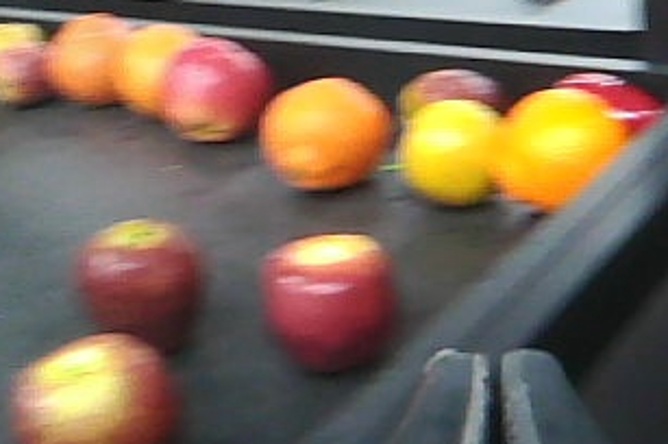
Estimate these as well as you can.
**How far should the jaws open to grab the apple at (325,284) in cm?**
7.7 cm

